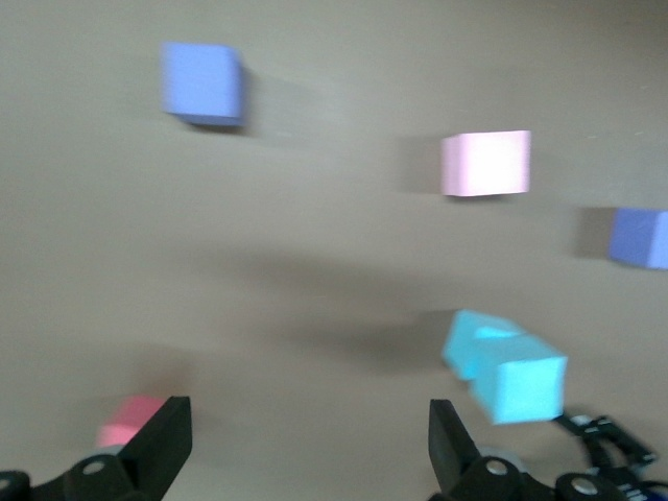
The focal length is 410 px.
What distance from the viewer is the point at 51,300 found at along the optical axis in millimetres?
435

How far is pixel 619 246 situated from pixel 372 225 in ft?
0.940

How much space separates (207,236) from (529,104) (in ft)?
1.237

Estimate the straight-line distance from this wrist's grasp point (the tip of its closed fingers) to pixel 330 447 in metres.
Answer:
0.372

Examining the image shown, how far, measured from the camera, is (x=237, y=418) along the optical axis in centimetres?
47.7

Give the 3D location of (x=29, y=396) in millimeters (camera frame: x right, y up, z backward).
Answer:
(-347, -159, -453)

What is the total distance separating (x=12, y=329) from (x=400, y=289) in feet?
1.408

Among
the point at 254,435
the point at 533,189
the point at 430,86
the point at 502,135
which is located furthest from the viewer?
the point at 254,435

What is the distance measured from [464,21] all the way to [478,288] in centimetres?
28.8

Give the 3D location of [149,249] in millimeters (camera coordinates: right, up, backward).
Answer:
(-202, 5, -433)

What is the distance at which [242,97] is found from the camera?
408 millimetres

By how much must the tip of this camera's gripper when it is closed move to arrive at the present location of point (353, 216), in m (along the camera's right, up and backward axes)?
(0.028, 0.104, -0.279)

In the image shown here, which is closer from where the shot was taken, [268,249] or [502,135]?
[502,135]

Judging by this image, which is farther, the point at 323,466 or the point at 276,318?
the point at 323,466

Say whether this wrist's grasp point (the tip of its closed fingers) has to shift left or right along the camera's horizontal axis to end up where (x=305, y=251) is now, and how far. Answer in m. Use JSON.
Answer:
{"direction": "left", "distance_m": 0.025}

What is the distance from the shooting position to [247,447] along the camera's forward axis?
48.5cm

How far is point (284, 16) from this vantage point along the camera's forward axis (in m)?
0.402

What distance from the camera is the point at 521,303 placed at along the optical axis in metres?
0.477

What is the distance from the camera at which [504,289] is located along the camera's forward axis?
473 millimetres

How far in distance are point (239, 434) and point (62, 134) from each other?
38.1 cm

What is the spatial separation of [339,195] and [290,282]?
11.0 centimetres

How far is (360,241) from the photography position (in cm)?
44.9

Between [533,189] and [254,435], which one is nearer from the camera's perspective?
[533,189]

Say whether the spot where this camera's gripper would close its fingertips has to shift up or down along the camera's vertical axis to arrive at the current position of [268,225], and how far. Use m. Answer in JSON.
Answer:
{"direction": "up", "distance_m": 0.094}

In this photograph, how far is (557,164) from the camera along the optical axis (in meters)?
0.450

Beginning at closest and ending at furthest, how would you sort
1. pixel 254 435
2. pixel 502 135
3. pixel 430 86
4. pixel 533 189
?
pixel 502 135 < pixel 430 86 < pixel 533 189 < pixel 254 435

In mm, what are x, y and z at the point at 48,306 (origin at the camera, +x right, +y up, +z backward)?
(-314, -56, -435)
